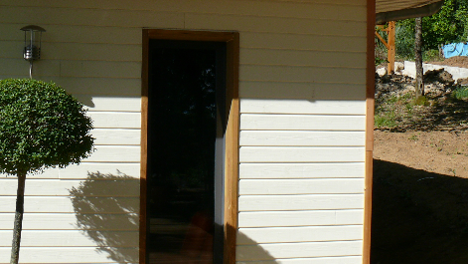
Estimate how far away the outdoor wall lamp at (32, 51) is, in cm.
373.6
